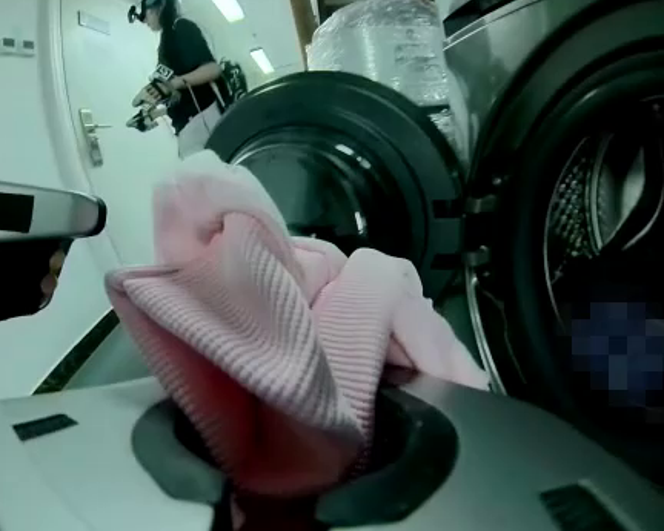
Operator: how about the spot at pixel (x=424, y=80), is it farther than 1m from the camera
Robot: no
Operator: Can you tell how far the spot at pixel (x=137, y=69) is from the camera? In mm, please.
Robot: 941
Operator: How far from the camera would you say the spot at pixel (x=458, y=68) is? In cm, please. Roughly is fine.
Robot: 23
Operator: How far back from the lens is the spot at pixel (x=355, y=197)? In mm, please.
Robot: 252
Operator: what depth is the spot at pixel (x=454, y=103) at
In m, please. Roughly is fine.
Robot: 0.27
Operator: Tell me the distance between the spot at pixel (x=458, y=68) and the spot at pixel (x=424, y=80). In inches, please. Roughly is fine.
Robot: 20
